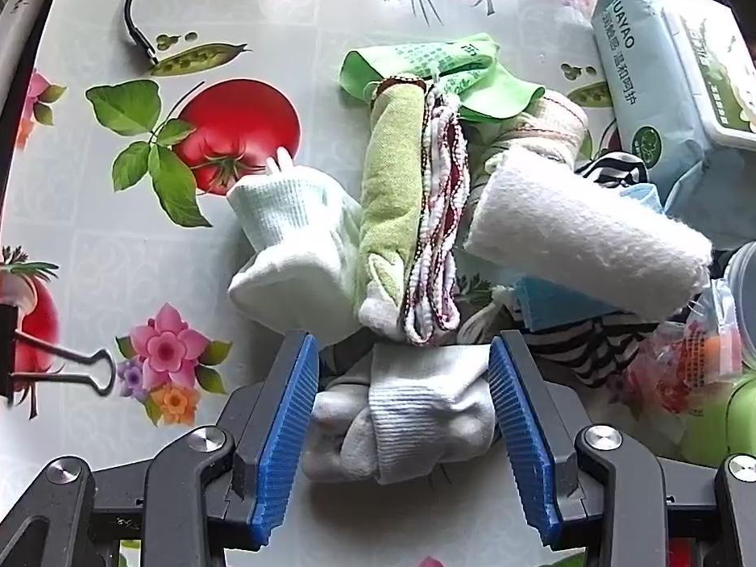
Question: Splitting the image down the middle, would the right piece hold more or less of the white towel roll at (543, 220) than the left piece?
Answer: more

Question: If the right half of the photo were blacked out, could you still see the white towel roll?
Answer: no

